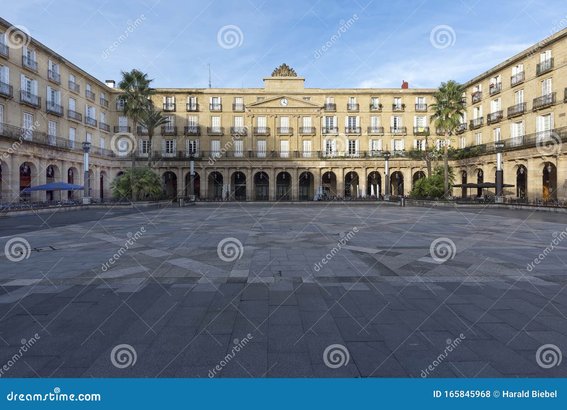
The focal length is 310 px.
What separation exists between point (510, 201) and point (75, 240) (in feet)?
110

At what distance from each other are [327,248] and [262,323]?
5054 mm

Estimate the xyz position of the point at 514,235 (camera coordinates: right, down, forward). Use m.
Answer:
(8.36, 1.11, 11.03)

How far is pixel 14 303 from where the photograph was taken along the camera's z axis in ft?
15.3

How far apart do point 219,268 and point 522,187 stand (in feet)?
131

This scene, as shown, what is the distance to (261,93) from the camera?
45.2 meters

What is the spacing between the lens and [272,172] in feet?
146

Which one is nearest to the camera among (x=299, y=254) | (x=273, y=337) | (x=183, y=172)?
(x=273, y=337)

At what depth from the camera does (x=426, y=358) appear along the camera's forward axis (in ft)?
10.3

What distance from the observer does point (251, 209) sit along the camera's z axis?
2756 cm

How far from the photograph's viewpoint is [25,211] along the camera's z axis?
21266 millimetres

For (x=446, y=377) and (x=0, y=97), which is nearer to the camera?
(x=446, y=377)

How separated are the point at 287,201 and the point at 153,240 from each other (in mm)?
29611

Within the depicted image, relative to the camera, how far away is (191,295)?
5016 millimetres

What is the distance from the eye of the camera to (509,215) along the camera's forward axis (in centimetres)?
2003

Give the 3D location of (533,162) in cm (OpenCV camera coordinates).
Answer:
(2384, -405, 2909)

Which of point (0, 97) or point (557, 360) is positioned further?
point (0, 97)

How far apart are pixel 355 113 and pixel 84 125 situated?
118 ft

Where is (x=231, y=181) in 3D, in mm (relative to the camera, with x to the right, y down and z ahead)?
(-7741, -3458, 45812)

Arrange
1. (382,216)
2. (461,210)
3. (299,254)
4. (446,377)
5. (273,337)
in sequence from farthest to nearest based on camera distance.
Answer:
(461,210)
(382,216)
(299,254)
(273,337)
(446,377)

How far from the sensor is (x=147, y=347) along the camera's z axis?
3348 millimetres

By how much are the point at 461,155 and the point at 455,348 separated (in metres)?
42.7

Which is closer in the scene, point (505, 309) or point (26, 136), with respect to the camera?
point (505, 309)
